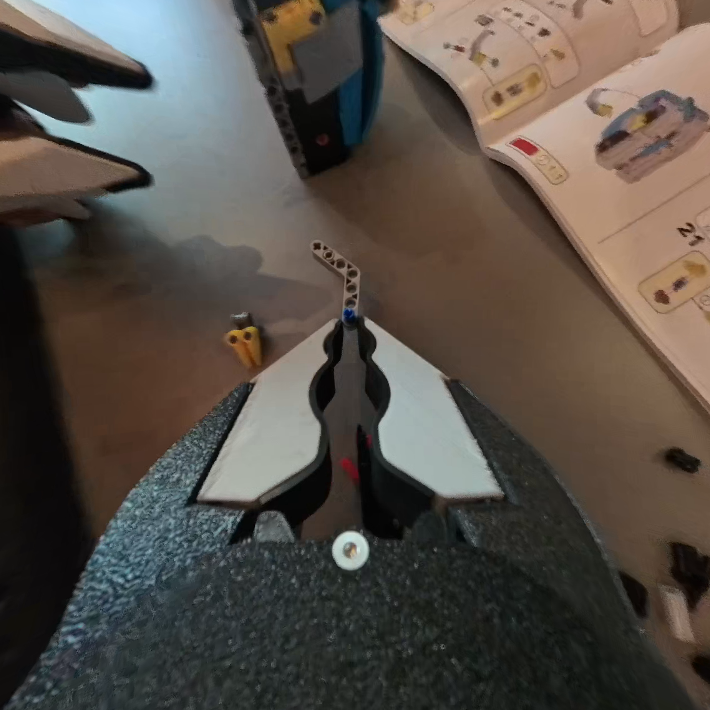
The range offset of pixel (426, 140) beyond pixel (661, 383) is 42 millimetres.
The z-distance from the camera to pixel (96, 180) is 107 millimetres.
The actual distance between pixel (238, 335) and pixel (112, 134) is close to 197 millimetres.
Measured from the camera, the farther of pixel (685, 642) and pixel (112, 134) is pixel (112, 134).
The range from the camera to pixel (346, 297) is 152 millimetres.
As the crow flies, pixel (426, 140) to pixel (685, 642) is 272 millimetres.
